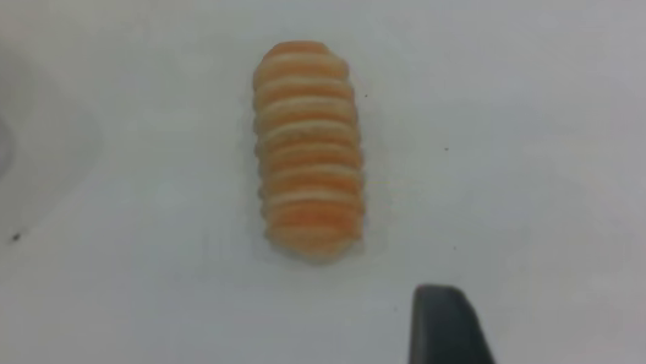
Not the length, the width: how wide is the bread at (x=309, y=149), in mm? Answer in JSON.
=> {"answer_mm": 63}
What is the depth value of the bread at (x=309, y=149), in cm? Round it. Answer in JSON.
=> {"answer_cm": 43}
